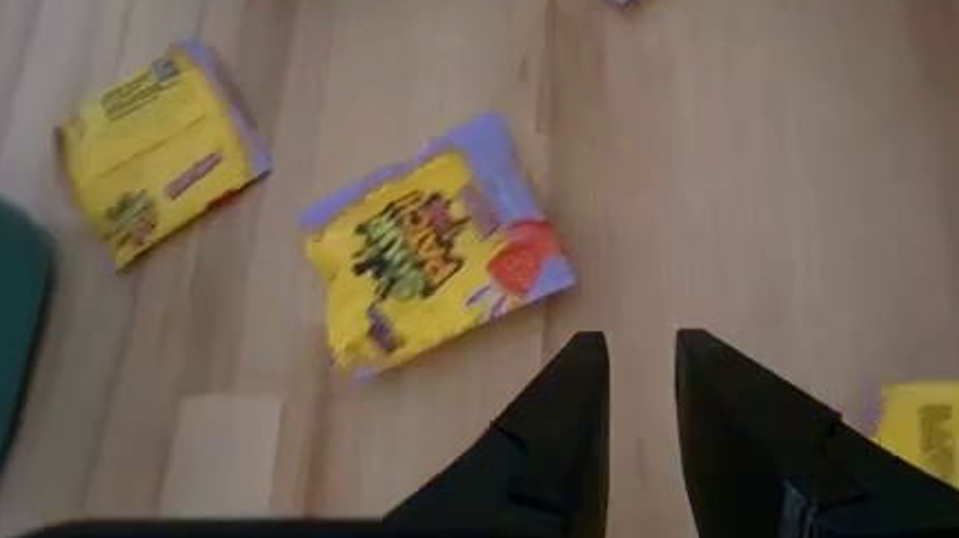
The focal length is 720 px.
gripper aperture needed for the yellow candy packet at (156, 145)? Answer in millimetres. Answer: roughly 73 mm
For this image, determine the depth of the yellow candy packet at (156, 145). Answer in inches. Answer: That's 11.2 in.
